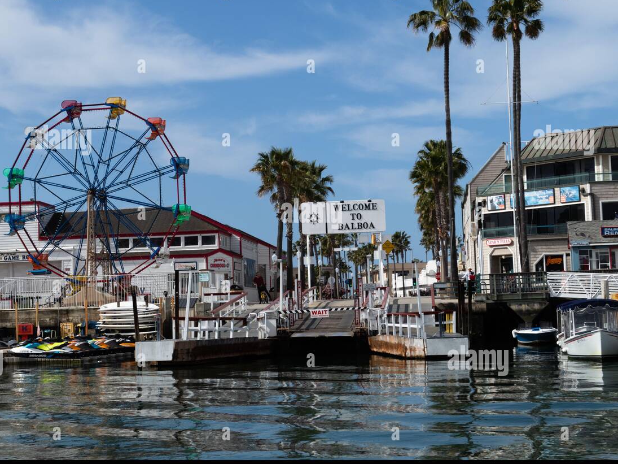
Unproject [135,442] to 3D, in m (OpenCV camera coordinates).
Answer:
(-2.69, 3.26, 11.91)

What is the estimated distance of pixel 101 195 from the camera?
2165 inches

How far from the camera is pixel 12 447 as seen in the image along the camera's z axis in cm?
1182

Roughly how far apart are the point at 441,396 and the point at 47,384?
1218 centimetres

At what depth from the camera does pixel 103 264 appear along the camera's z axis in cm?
5409

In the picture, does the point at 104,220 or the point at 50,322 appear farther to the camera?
the point at 104,220

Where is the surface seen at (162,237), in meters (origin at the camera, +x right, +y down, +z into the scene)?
(-12.72, 0.44, 66.67)

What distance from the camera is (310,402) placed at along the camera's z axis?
16509mm

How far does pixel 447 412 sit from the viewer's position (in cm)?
1453

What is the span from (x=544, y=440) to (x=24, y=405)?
38.8 ft

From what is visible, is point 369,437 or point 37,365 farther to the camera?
point 37,365

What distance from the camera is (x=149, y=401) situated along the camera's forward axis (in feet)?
57.6

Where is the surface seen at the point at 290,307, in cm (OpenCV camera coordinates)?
(-93, 377, 3828)

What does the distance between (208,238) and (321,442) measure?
180ft

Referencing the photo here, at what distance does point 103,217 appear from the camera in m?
62.8

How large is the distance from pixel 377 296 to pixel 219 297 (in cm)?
1290

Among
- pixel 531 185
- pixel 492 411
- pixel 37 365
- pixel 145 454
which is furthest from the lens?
pixel 531 185

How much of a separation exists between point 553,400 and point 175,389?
380 inches

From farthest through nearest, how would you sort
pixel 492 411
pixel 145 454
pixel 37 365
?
pixel 37 365
pixel 492 411
pixel 145 454

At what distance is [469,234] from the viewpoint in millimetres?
78323

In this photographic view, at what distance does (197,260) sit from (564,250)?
96.1ft

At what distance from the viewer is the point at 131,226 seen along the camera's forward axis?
6271 centimetres

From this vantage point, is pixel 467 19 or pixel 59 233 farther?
pixel 59 233
